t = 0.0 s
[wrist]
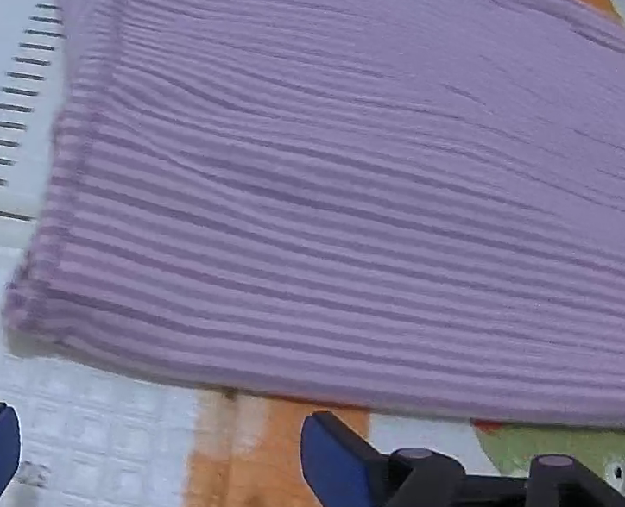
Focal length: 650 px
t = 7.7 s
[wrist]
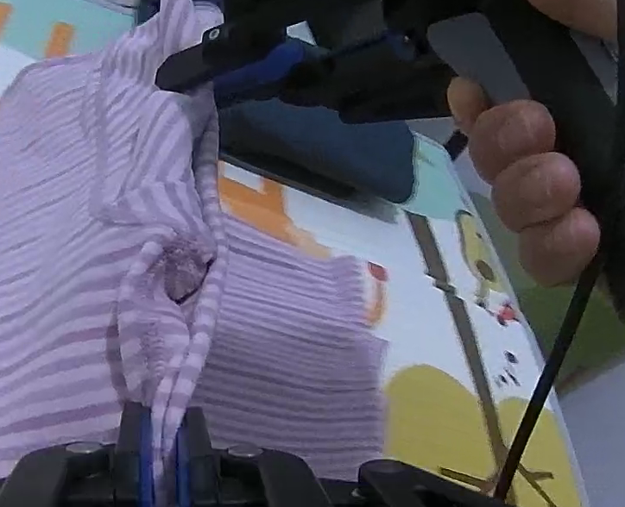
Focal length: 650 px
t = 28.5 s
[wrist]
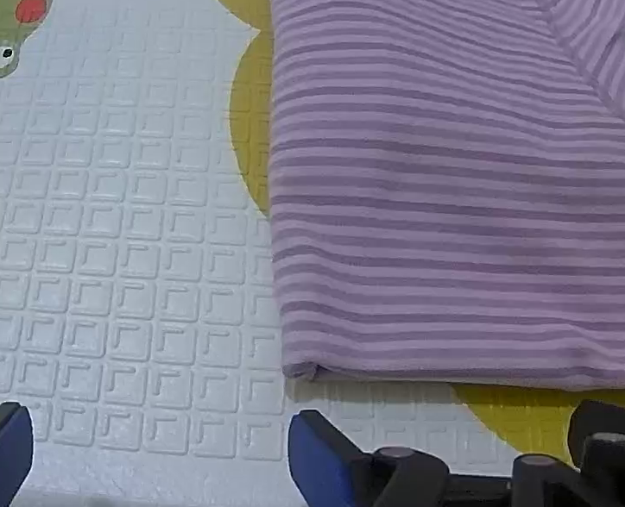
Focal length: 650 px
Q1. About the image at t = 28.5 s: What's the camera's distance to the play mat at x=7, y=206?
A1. ~24.9 cm.

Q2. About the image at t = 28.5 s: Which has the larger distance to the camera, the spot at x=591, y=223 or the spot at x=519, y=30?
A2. The spot at x=519, y=30.

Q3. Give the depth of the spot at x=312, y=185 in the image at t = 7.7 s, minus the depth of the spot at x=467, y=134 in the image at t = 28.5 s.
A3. 34.1 cm.

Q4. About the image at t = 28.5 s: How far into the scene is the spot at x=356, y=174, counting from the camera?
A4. ~24.5 cm.

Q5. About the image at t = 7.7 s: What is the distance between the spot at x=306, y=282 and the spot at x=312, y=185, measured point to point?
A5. ~16.3 cm.

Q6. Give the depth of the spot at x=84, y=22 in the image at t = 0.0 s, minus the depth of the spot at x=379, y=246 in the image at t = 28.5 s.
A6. 5.5 cm.

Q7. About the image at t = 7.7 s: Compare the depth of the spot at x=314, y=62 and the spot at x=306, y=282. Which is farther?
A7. The spot at x=306, y=282.

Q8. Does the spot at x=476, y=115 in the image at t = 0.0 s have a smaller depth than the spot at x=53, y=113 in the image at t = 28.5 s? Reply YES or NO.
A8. NO.

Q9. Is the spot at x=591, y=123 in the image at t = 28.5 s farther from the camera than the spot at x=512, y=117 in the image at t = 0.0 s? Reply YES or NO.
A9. NO.

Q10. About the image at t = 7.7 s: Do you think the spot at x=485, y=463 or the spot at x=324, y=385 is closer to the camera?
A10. The spot at x=324, y=385.

